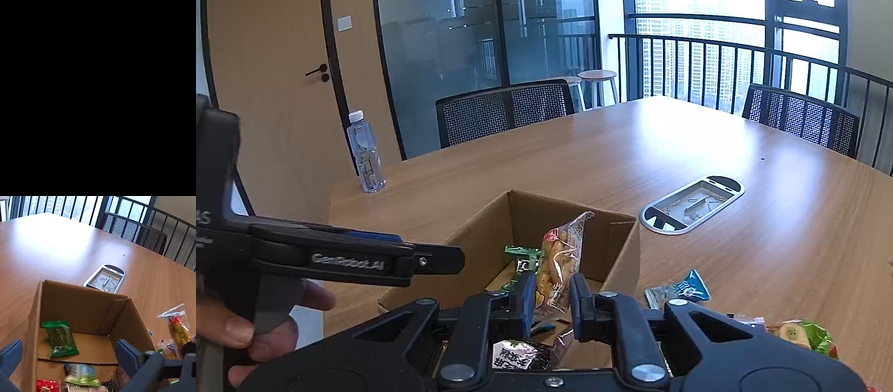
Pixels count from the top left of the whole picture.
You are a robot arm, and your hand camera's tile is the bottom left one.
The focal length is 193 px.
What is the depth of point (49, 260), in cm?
60.3
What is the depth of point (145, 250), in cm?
98.8
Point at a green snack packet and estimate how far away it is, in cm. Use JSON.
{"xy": [60, 337], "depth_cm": 29.1}
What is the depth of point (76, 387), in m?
0.232
